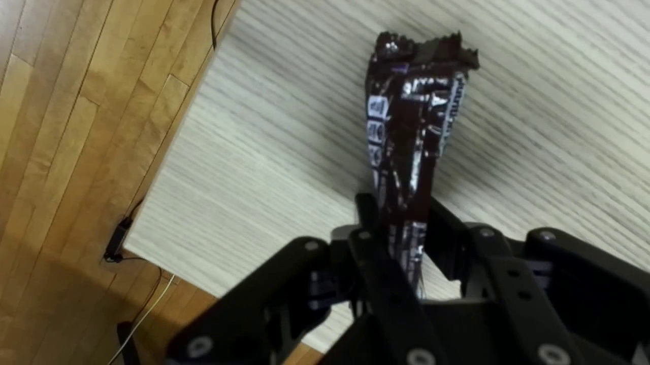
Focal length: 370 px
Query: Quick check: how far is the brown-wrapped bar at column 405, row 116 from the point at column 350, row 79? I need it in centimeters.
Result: About 3.7 centimeters
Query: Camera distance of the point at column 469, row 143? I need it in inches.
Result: About 6.1 inches
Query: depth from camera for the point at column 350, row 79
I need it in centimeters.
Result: About 14.9 centimeters
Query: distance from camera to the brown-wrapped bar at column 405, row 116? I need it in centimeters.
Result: About 12.3 centimeters
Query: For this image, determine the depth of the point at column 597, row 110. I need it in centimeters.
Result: About 14.6 centimeters
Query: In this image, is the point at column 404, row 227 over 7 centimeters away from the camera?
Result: Yes
